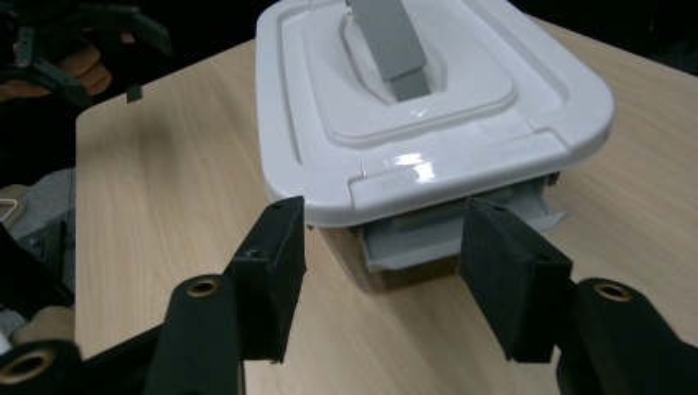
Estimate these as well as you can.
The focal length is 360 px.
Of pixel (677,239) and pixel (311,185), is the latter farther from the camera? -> no
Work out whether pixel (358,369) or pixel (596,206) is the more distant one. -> pixel (596,206)
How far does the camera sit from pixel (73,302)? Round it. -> approx. 56 cm
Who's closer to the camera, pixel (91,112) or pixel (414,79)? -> pixel (414,79)
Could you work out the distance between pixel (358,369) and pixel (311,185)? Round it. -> approx. 14 cm
